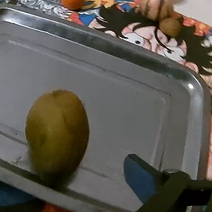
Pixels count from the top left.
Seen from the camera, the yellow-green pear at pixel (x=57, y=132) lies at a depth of 7.2 inches.
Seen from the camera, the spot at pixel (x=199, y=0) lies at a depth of 17.0 inches.
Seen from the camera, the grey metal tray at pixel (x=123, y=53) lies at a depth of 11.8 inches.
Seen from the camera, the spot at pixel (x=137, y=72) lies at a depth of 11.7 inches.
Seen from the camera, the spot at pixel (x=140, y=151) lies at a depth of 9.6 inches.
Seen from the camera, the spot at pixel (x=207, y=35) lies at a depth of 14.6 inches.
